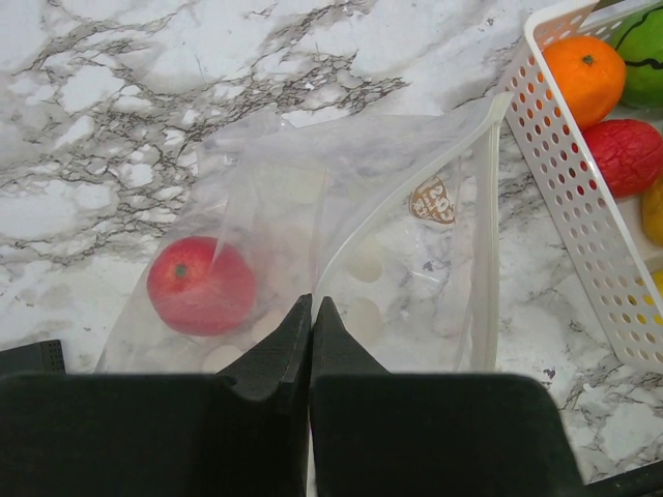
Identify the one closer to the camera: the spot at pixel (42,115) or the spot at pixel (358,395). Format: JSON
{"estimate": "spot at pixel (358,395)"}

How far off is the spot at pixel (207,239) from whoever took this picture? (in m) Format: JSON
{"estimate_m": 0.321}

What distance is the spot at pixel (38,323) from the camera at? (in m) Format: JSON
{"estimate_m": 0.340}

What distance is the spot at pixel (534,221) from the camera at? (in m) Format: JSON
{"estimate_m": 0.359}

